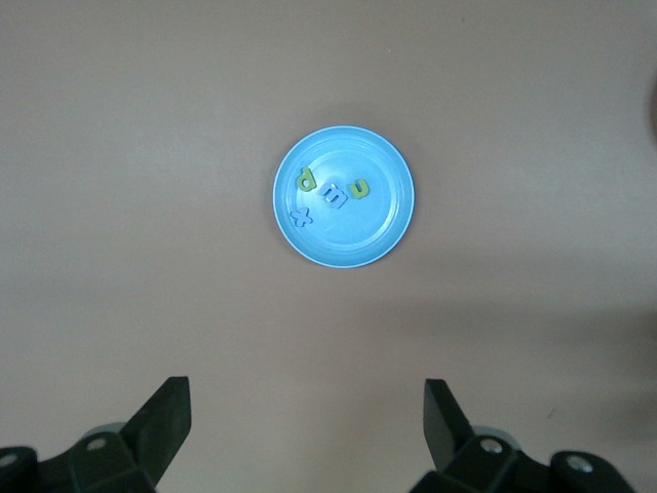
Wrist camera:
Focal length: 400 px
### How far must the arm move sideways so the gripper is aligned with the blue plate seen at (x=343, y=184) in centimetres? No need to be exact.
3 cm right, more or less.

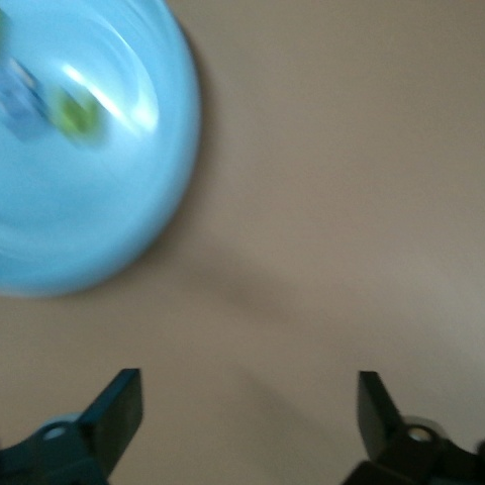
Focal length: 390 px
### How far must the arm move sideways so the gripper is aligned with the blue plate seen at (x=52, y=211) in centimetres? No need to be exact.
12 cm left, more or less.

